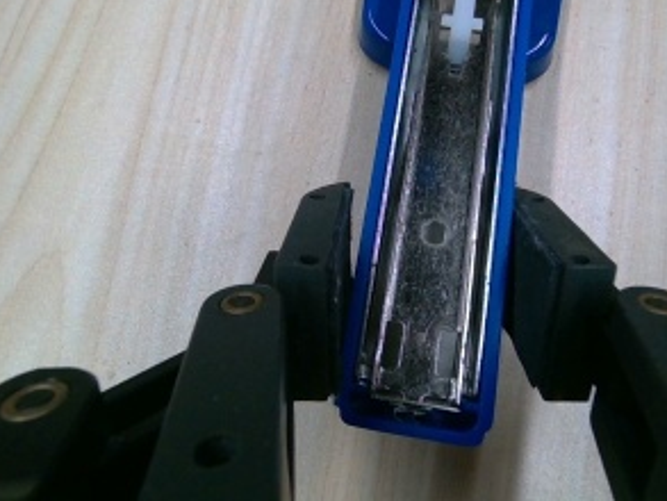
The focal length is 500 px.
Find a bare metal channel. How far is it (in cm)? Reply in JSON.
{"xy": [417, 365], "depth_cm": 7.7}
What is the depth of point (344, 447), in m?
0.109
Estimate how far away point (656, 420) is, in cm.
5.4
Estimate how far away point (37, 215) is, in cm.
12.3
